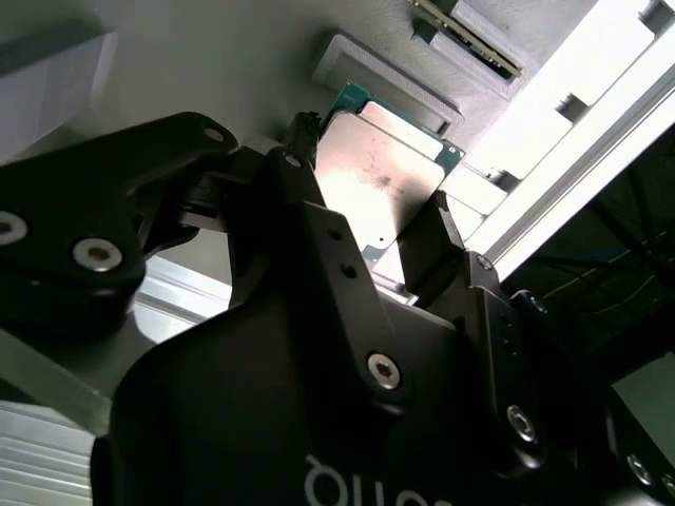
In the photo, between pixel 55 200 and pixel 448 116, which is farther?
pixel 448 116

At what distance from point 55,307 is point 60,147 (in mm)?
149

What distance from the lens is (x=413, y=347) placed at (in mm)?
87

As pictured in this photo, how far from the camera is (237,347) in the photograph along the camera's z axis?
0.223 ft

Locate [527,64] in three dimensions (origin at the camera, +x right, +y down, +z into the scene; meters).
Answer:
(0.062, -0.060, 0.134)

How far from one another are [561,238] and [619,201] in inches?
6.71

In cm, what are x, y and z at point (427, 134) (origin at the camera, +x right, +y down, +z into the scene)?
(3.0, -3.8, 13.6)

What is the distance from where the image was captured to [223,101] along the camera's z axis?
16.4cm

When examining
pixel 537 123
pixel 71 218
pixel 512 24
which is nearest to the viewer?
pixel 71 218

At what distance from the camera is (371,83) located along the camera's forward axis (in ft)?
0.495

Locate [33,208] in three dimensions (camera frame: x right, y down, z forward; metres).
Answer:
(-0.047, -0.007, 0.064)

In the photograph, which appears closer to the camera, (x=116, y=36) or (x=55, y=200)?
(x=55, y=200)

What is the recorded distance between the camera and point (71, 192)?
0.070m

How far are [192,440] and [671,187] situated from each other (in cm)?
142.3

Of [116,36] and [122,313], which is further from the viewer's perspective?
[116,36]

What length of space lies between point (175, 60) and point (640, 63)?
181 millimetres

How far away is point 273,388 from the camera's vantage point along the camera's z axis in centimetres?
6.6

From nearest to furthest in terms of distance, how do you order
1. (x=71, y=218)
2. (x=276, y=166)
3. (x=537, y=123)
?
(x=71, y=218), (x=276, y=166), (x=537, y=123)

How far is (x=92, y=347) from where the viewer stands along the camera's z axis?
0.208 feet

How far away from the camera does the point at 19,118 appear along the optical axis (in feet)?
0.377

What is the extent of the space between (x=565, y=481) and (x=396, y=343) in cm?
4.4

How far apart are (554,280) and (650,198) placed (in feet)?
1.113

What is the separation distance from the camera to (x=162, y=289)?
0.762 ft
